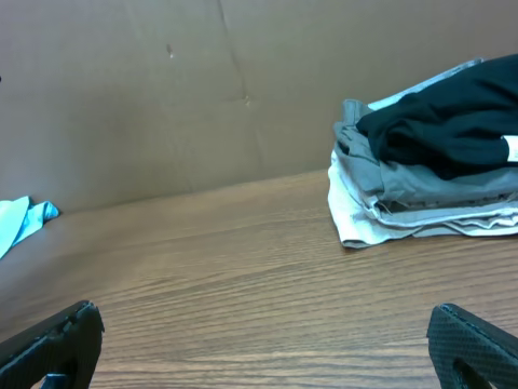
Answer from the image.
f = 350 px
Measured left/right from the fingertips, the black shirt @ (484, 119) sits 9.5 inches to the right.
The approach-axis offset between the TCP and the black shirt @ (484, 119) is 12.4 inches.
